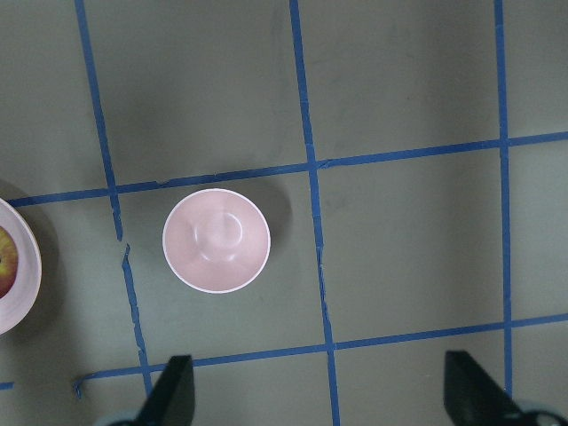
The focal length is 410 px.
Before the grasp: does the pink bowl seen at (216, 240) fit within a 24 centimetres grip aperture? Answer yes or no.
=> yes
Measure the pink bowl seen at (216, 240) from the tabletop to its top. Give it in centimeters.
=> I'd say 4.2 centimetres.
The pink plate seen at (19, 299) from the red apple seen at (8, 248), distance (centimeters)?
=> Around 6.4 centimetres, point to point.
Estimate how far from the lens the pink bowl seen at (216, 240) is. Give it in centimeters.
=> The depth is 50.9 centimetres.
